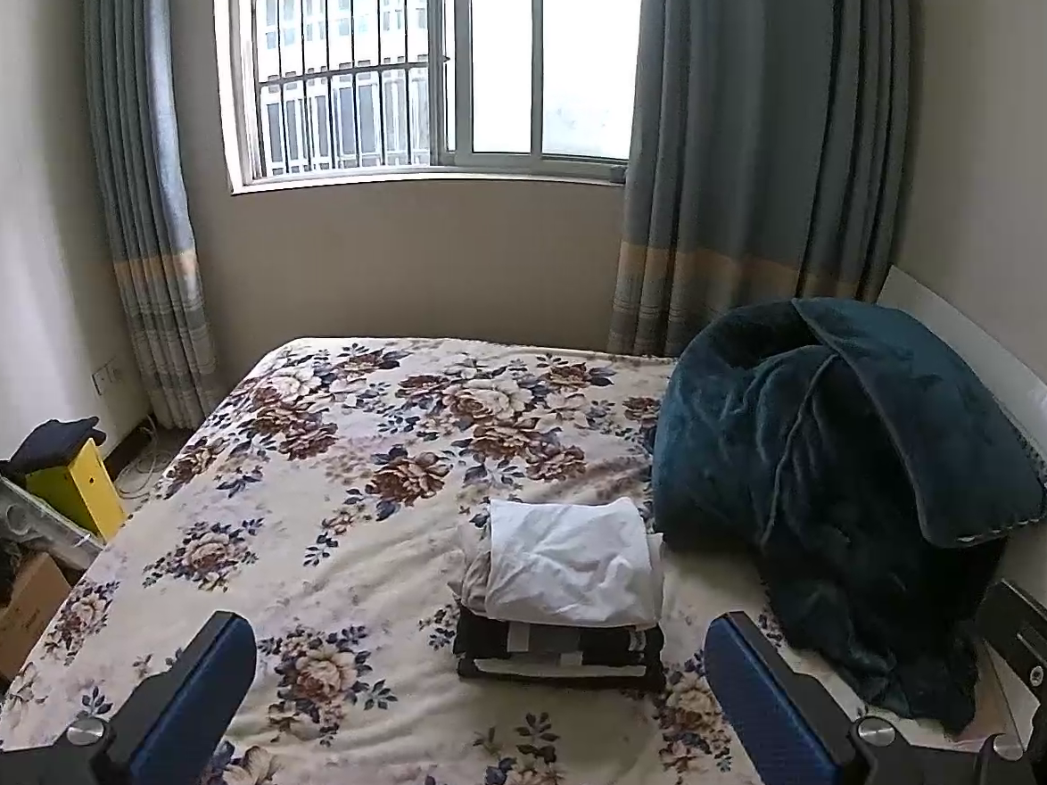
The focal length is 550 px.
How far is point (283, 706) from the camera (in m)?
0.673
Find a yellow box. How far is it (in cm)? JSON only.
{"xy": [78, 490], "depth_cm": 133.6}
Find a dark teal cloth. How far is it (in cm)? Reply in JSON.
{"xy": [821, 433], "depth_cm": 86.8}
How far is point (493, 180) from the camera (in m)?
1.541
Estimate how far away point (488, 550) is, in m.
0.722
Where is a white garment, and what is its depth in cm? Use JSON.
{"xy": [559, 563], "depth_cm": 71.0}
